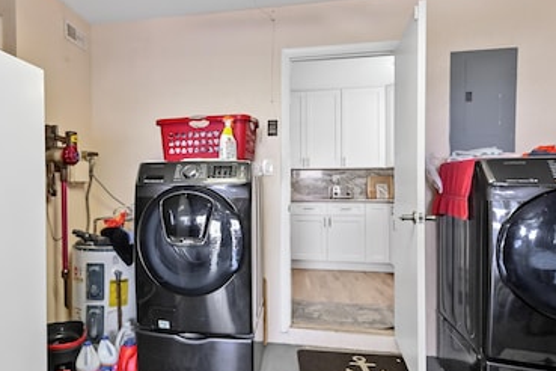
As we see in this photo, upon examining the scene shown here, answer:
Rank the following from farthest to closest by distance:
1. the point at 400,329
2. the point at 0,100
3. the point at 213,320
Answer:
the point at 400,329
the point at 213,320
the point at 0,100

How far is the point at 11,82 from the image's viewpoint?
1.11 metres

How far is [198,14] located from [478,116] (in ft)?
6.43

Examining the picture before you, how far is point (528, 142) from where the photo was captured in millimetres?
2688

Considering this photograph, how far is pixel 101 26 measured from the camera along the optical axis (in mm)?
2796

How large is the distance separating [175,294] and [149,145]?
4.19ft

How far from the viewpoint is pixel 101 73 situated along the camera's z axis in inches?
110

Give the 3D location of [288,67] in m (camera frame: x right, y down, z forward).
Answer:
(0.04, -0.81, 2.80)

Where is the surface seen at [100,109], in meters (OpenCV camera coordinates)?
(-1.36, -0.58, 2.79)

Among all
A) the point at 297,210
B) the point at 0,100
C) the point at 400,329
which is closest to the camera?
the point at 0,100

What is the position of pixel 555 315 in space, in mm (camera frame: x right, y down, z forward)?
(1114, 550, 1814)

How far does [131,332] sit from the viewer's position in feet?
6.78

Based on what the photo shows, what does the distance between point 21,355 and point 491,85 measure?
9.43ft

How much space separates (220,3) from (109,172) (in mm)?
1419

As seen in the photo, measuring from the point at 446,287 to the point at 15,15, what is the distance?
2858 mm

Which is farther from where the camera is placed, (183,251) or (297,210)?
(297,210)

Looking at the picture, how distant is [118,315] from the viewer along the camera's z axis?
2199mm

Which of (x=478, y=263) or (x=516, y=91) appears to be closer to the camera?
(x=478, y=263)

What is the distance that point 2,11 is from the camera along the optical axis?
196 centimetres

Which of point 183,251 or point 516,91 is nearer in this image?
point 183,251

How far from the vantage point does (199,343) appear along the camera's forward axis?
6.31 feet

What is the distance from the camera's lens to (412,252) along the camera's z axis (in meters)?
2.18

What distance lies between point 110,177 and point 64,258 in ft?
2.37
